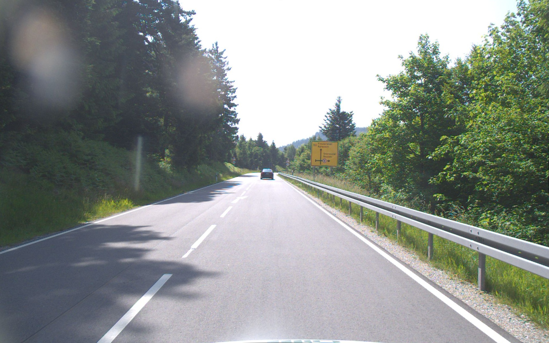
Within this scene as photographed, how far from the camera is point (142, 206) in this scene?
63.1 feet

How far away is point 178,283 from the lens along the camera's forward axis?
6083mm

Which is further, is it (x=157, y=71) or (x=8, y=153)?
(x=157, y=71)

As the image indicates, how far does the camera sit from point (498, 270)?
21.0ft

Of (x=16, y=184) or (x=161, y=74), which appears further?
(x=161, y=74)

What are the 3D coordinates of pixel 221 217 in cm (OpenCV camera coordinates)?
(-177, 143, 1422)

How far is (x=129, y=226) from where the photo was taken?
1228 centimetres

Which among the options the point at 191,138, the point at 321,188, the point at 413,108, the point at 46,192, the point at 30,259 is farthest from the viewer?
the point at 191,138

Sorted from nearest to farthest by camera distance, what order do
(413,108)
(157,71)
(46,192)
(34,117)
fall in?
(46,192), (34,117), (413,108), (157,71)

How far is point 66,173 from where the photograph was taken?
1902 centimetres

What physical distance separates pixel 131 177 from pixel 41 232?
49.5 feet

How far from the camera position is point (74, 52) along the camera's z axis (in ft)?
72.6

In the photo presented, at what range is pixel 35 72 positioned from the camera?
2013 cm

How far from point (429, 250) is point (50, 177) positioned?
1581 cm

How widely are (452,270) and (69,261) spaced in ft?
20.2

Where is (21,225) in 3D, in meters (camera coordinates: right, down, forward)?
(-6.46, 1.36, 11.56)

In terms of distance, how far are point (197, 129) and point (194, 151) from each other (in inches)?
102

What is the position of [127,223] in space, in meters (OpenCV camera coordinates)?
(-4.27, 1.46, 13.01)

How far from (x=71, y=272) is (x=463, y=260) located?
5.88 meters

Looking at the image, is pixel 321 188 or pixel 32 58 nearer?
pixel 32 58

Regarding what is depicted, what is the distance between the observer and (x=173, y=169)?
42.1 m

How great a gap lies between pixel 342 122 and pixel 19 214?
200 feet

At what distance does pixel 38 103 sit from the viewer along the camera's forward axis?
20.1 metres
